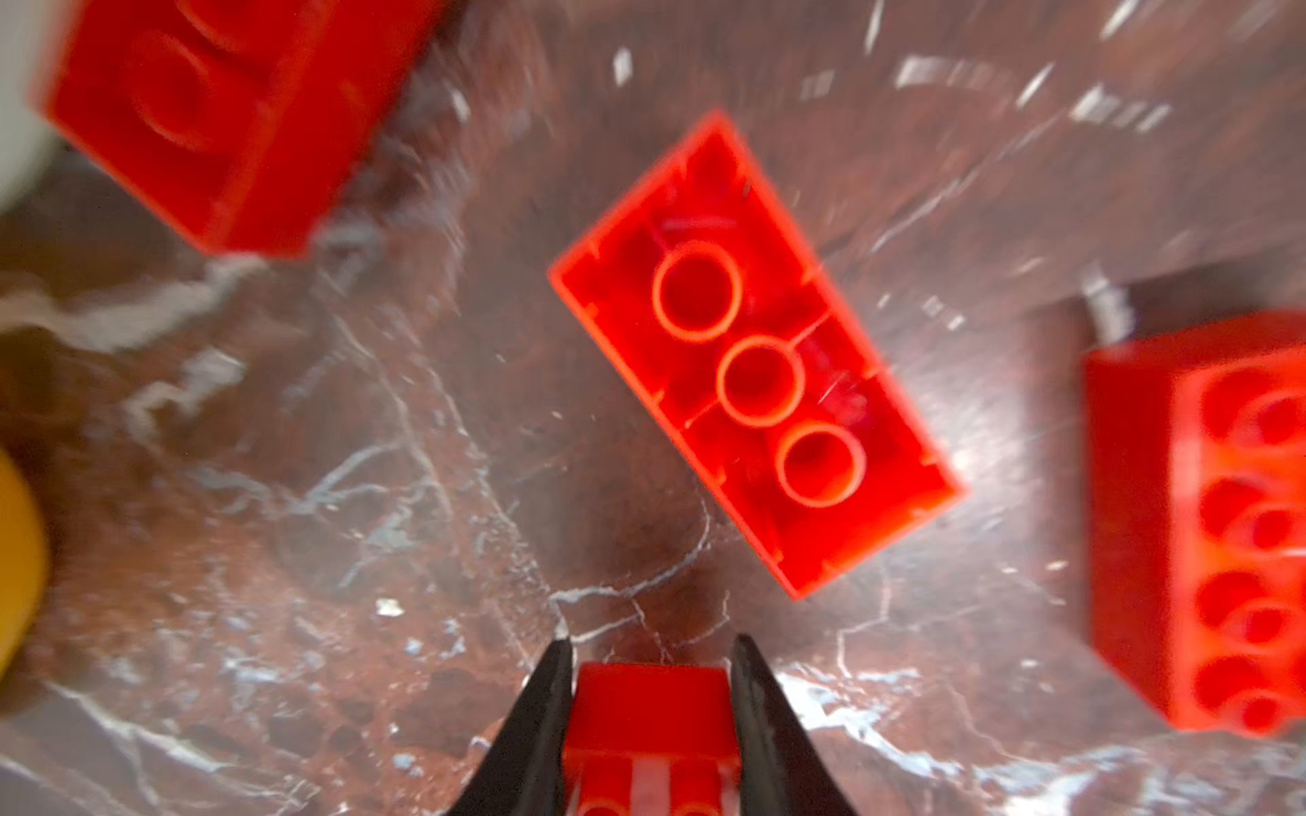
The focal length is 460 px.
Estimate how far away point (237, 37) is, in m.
0.07
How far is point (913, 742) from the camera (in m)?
0.11
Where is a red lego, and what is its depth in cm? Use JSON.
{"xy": [696, 287], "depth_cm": 7.1}
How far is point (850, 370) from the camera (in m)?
0.08
